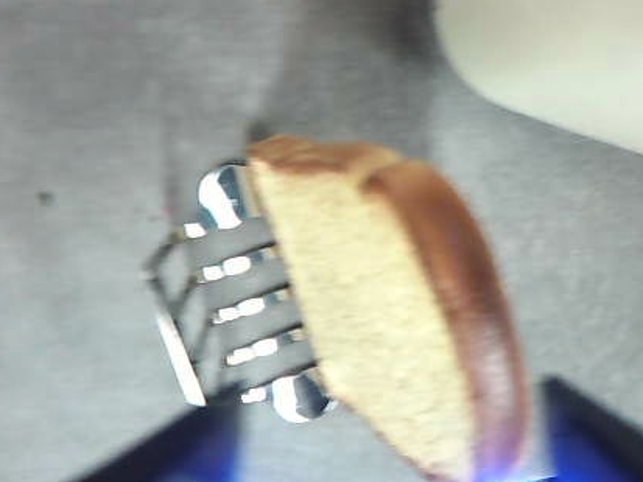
(1) Point to the rack. Not visible? Then just say "NOT_FOUND".
Solution: <220, 305>
